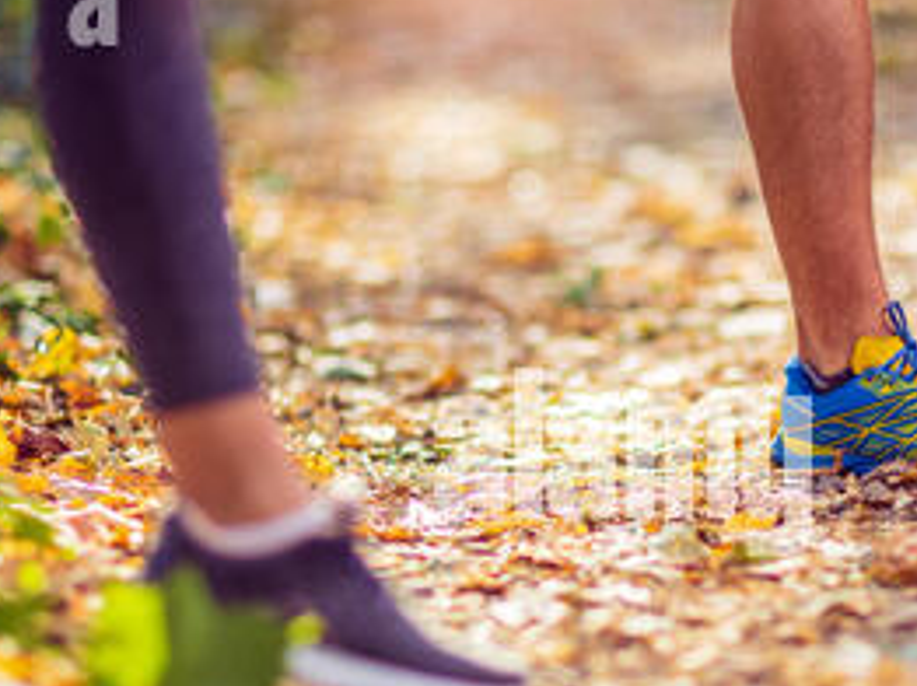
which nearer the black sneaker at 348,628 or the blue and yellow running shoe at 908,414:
the black sneaker
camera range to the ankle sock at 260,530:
1.53 meters
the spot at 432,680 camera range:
1.55 meters
